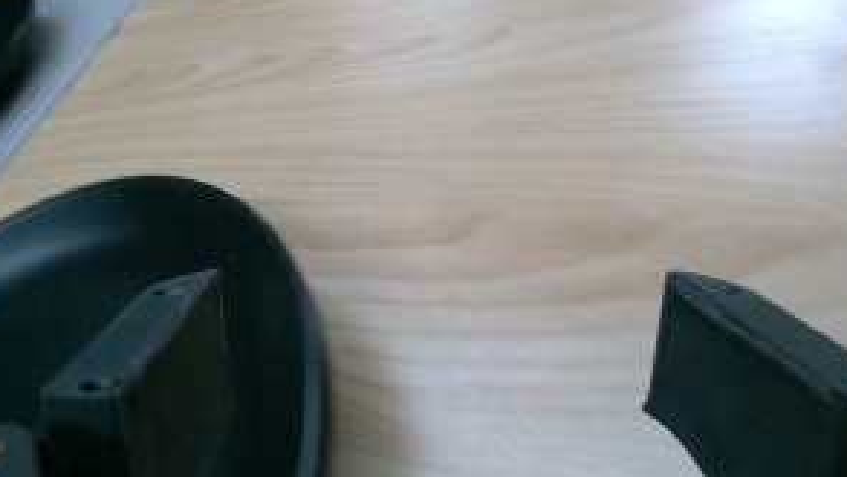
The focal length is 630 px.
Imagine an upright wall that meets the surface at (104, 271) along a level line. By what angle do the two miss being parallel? 69 degrees
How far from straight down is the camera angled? 42 degrees
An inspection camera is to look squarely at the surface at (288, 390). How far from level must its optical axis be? 49 degrees
